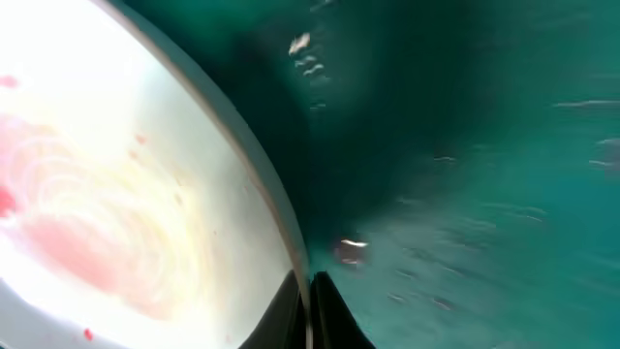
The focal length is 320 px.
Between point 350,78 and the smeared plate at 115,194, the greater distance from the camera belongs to the smeared plate at 115,194.
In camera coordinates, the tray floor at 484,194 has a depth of 0.088m.
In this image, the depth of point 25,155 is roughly 0.115m.
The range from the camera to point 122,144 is 0.099m.
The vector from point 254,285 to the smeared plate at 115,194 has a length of 0.058m.
